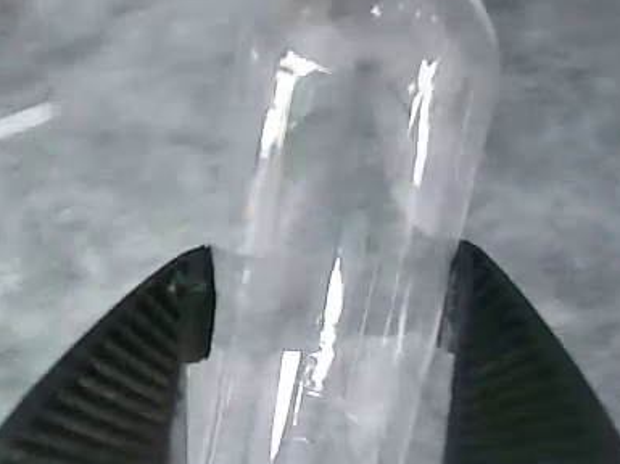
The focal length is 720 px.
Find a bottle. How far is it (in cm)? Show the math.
Pixel: (366, 94)
Opposite edges: (229, 175), (466, 212)
Span in the image = sqrt((466 - 229)^2 + (212 - 175)^2) = 240 px
Real span: about 4.6 cm
Distance = focal length * real span / span in the image = 720 * 4.6 / 240 = 13.8 cm
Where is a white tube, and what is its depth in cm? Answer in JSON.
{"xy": [44, 113], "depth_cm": 14.4}
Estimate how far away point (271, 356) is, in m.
0.145
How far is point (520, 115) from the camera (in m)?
0.137
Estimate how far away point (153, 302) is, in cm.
11.1
